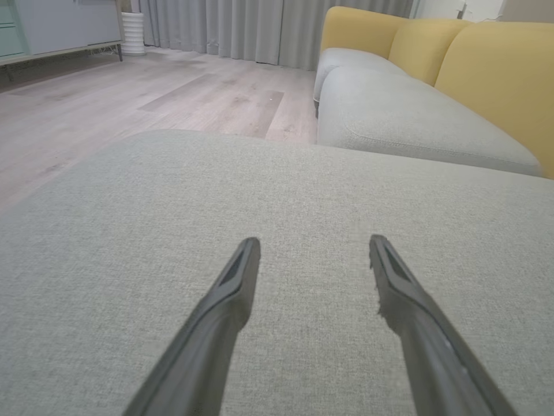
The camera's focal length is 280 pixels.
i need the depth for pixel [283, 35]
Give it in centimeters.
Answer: Approximately 346.6 centimeters
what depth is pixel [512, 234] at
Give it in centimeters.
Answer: Approximately 27.3 centimeters
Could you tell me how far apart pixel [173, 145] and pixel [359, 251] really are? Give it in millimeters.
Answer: Approximately 311 millimeters
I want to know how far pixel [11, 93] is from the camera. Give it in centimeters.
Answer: Approximately 174.7 centimeters
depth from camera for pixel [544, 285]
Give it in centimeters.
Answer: Approximately 21.8 centimeters
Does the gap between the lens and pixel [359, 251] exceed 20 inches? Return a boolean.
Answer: False
